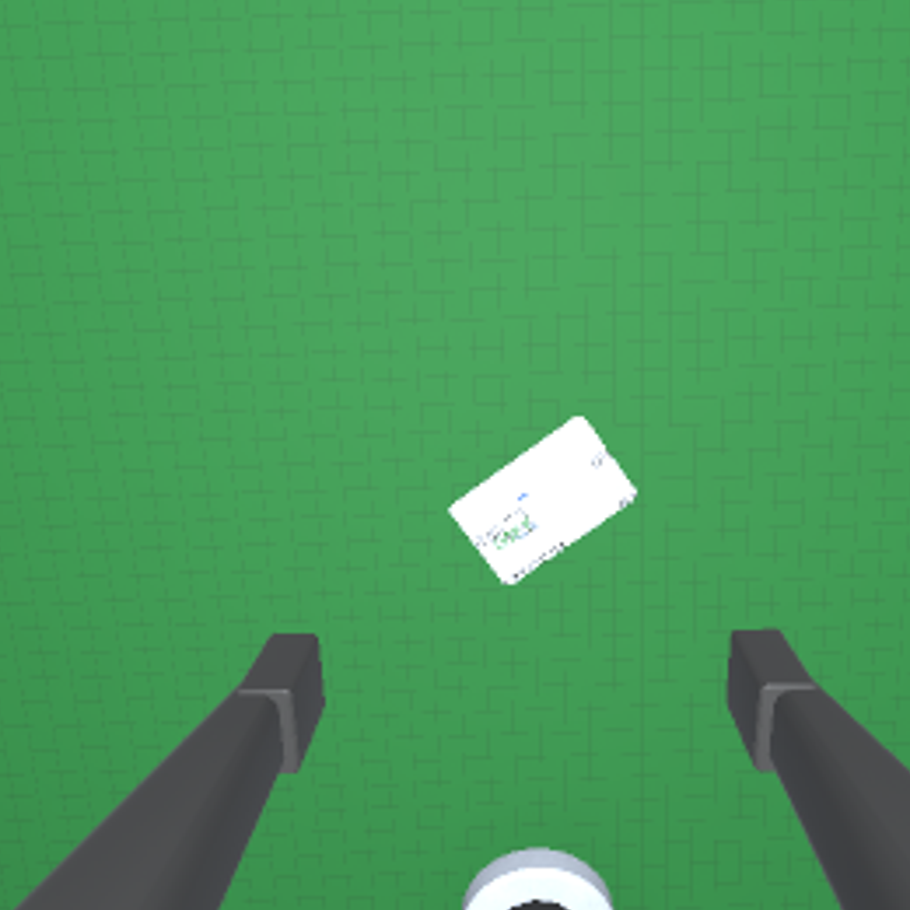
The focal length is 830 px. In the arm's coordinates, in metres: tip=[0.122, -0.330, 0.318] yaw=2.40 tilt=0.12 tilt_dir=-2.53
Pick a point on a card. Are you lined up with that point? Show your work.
Card: pixel (544, 502)
Where the gripper would land: (507, 453)
Gap right in the image ≈ 0.019 m
Gap up in the image ≈ -0.027 m
Image right, in the arm's axes = (cos(yaw), sin(yaw)) = (cos(2.40), sin(2.40)) = (-0.737, 0.675)
Image up, in the arm's axes = (-sin(yaw), cos(yaw)) = (-0.675, -0.737)
Move = gap right × image right + gap up × image up = 0.019 × (-0.737, 0.675) + (-0.027) × (-0.675, -0.737) = (0.004, 0.033) m
Target = tip + move = (0.122, -0.330) + (0.004, 0.033) = (0.126, -0.297) m
Distance to move = √(0.004² + 0.033²) = 0.033 m
Lined up (within 0.02 m)? 0.033 ≥ 0.02, so no
